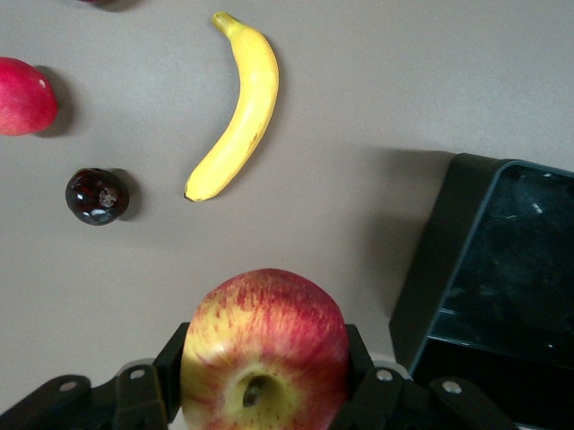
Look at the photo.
> Tell me the distance from the viewpoint to the plain red round fruit at (23, 94). Give it in cm. Answer in a sentence.
The scene depth at the plain red round fruit at (23, 94) is 32.9cm.
> Kindly provide the distance between the yellow banana at (239, 107) and the plain red round fruit at (23, 94). Give it in cm. Answer in a sentence.
The vector from the yellow banana at (239, 107) to the plain red round fruit at (23, 94) has a length of 20.5cm.
> Checking: how far is the black box at (447, 260) from my camera right now? Give it in cm. Answer in a sentence.
The range from the camera to the black box at (447, 260) is 29.4cm.
> hey which is further back, the yellow banana at (239, 107) or the apple at (265, 346)
Answer in a sentence.
Between the yellow banana at (239, 107) and the apple at (265, 346), the object deeper in the scene is the yellow banana.
> Check whether the distance from the camera to point (384, 67) is below 20cm. Yes or no?
No.
> Please identify which of point (291, 251) and point (247, 43) is nearest the camera. Answer in a sentence.
Between point (247, 43) and point (291, 251), the nearer to the camera turns out to be point (247, 43).
> what is distance of the small dark fruit at (97, 195) to the camera
Give it in cm. Answer in a sentence.
As far as I can tell, the small dark fruit at (97, 195) is 35.6cm from the camera.
> Measured from the camera, is point (296, 169) farther than point (328, 344)? Yes or no?
Yes.
